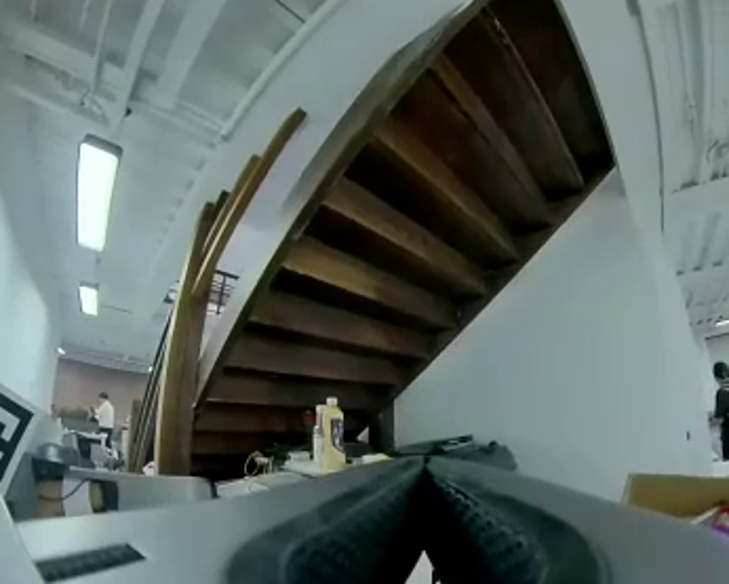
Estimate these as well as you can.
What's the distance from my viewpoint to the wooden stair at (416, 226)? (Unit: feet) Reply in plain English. Around 4.7 feet.
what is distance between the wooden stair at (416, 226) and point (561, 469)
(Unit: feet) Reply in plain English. Roughly 4.8 feet in a straight line.
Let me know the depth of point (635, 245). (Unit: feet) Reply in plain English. Close to 4.4 feet.
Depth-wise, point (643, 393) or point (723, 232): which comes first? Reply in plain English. I'd say point (643, 393).
